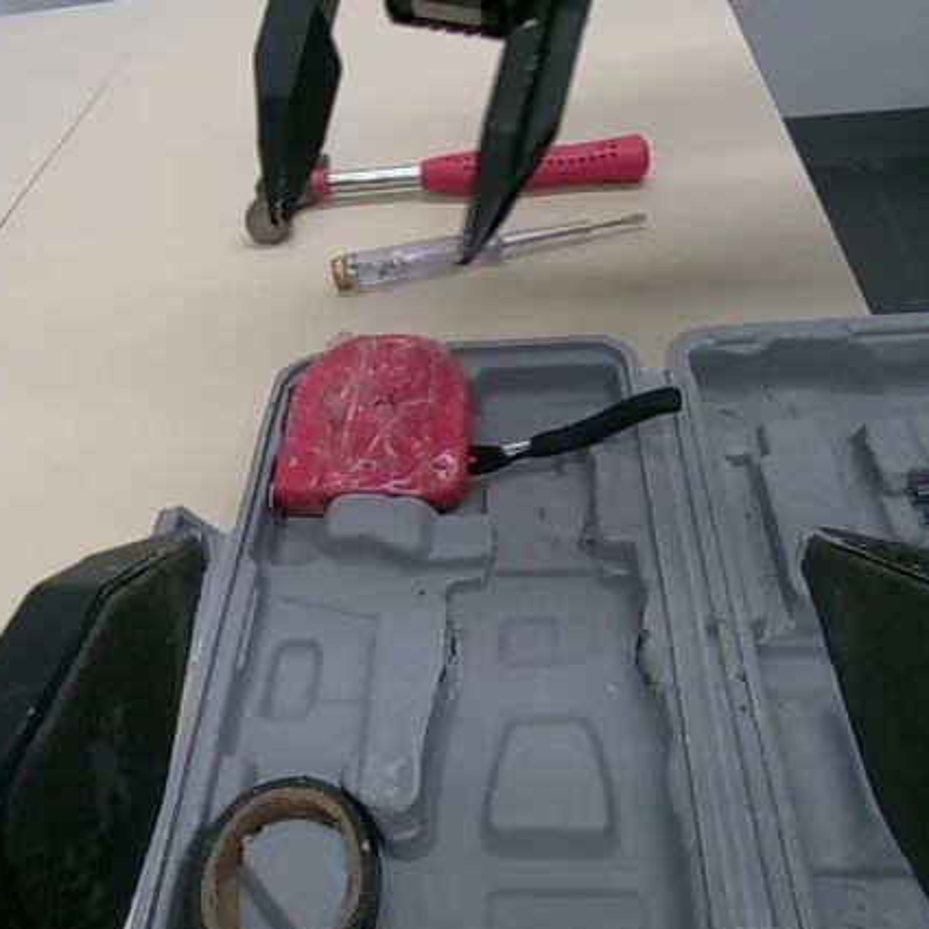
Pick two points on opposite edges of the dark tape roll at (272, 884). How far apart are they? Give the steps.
Real size ~ 4.1 cm
Edges: (195, 884), (381, 884)
Size in pixels = 381 - 195 = 186 px
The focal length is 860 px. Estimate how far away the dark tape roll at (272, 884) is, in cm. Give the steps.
Distance from the camera = focal length * real size / size in pixels = 860 * 4.1 / 186 = 19.0 cm
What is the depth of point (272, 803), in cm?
19.5
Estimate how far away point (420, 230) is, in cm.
37.2
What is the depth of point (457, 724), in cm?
20.6
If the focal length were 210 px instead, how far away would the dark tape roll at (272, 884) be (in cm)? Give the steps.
Distance from the camera = focal length * real size / size in pixels = 210 * 4.1 / 186 = 4.6 cm
